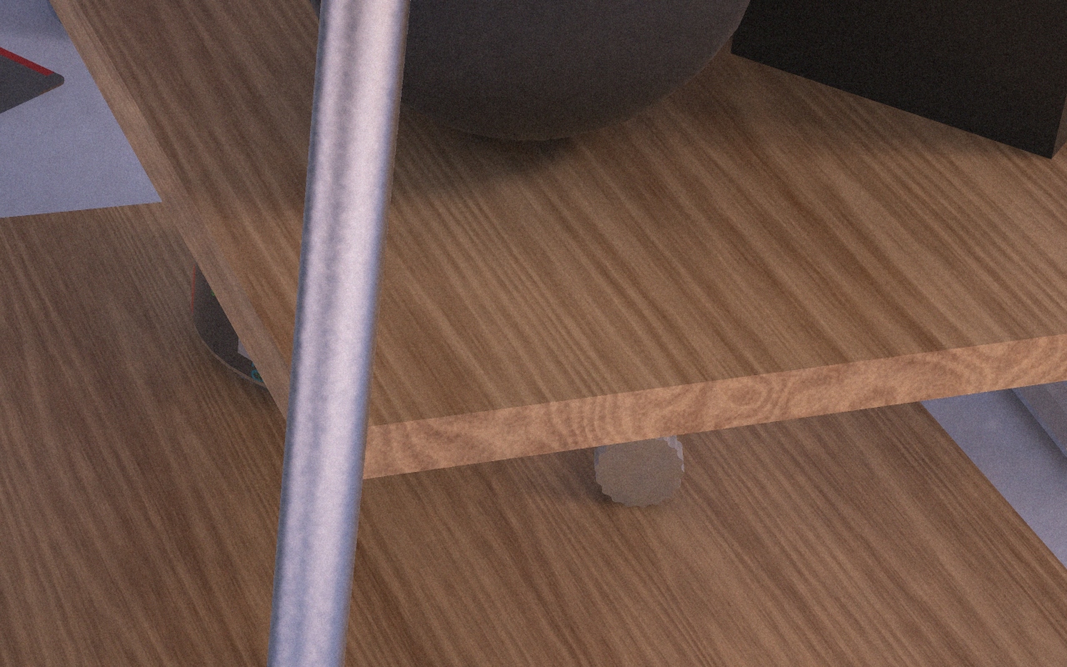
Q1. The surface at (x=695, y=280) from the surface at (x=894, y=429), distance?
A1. 0.293 metres.

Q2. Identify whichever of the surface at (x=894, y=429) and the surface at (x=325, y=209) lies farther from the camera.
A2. The surface at (x=894, y=429).

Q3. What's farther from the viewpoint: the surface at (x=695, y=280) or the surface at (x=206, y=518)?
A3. The surface at (x=206, y=518).

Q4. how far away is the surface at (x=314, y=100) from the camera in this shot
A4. 0.307 metres.

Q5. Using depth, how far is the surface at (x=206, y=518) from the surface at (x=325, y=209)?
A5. 0.294 metres.

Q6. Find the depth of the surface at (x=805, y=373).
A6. 0.355 metres.

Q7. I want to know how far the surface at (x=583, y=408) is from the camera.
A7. 0.344 metres.

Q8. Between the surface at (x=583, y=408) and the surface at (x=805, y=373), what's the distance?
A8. 0.030 metres.

